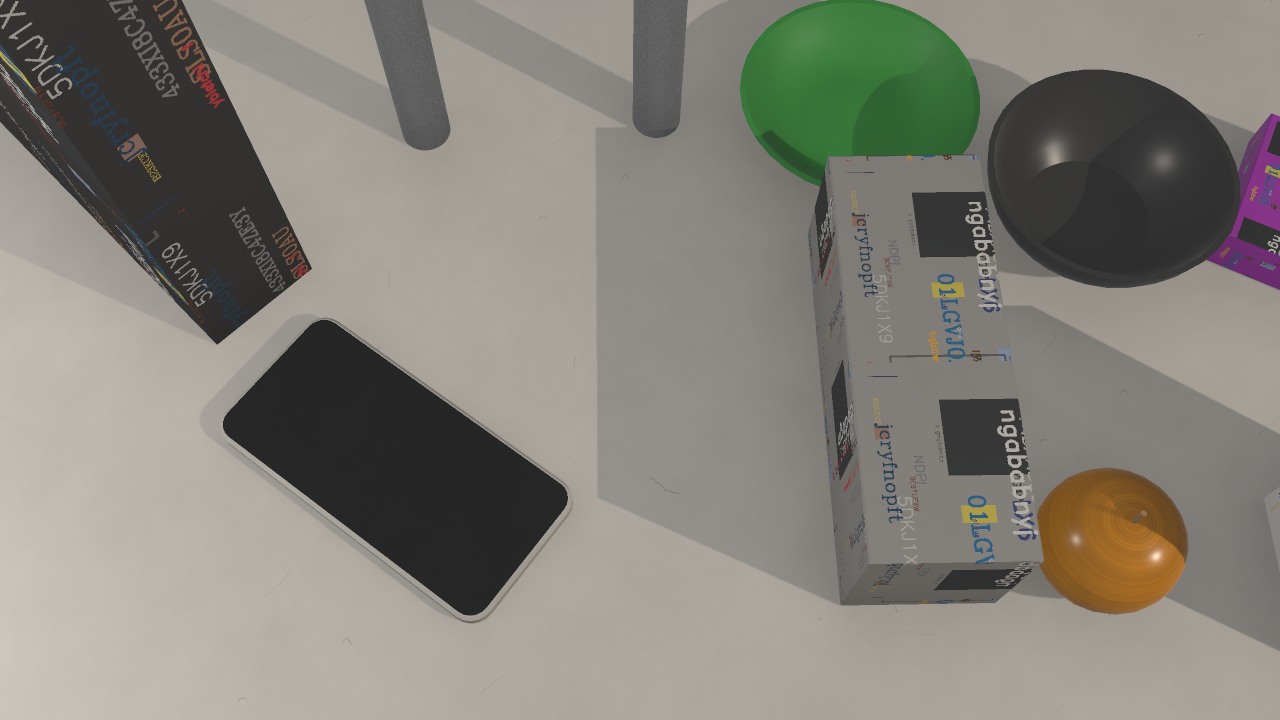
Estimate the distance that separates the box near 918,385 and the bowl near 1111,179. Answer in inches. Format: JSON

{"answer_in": 8.1}

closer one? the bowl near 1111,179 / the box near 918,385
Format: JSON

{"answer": "box"}

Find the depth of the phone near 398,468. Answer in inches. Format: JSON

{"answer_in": 22.0}

